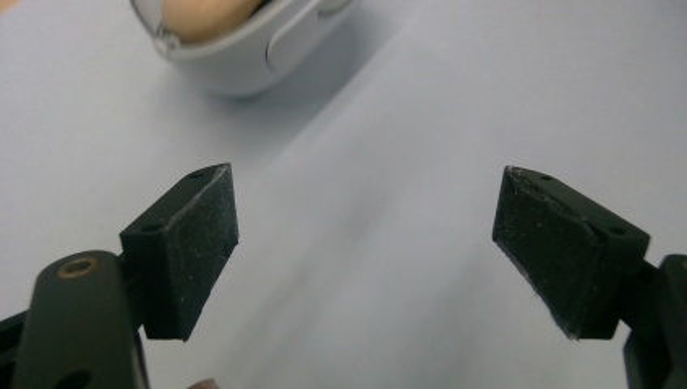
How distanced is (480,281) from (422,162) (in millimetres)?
68

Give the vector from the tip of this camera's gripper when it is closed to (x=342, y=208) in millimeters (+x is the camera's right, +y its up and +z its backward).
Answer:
(-5, -12, -77)

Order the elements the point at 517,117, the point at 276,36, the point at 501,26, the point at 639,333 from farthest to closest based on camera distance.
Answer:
1. the point at 501,26
2. the point at 517,117
3. the point at 276,36
4. the point at 639,333

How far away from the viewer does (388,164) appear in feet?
0.633

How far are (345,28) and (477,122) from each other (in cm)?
10.2

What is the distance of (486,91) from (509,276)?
0.108 m

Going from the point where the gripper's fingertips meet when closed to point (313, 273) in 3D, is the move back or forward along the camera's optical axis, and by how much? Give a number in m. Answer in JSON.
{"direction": "forward", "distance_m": 0.066}

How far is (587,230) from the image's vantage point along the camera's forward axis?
0.072 meters

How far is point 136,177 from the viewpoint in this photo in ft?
0.617

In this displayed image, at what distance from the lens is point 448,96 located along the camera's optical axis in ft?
0.681

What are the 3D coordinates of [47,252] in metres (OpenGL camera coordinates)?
(-0.148, -0.029, -0.174)

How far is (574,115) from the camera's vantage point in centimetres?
20.6

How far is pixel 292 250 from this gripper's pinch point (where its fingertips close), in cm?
8.2

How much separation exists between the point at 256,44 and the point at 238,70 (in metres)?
0.016

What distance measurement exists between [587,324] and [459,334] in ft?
0.327

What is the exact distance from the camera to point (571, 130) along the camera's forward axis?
20.3 cm

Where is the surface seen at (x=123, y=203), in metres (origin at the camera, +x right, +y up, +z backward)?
(-0.115, -0.004, -0.183)

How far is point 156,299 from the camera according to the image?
73mm

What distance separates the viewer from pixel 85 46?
0.705ft

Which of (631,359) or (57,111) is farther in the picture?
(57,111)

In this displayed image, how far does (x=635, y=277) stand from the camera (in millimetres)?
70

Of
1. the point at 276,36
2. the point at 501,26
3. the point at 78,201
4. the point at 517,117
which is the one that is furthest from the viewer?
the point at 501,26

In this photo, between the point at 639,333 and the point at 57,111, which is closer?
the point at 639,333

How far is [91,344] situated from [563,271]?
0.300 feet

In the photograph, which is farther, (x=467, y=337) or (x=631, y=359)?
(x=467, y=337)

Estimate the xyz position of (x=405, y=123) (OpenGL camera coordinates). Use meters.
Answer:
(0.035, 0.040, -0.201)

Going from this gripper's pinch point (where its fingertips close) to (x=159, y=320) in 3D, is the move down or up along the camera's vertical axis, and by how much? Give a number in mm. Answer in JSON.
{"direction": "down", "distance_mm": 31}
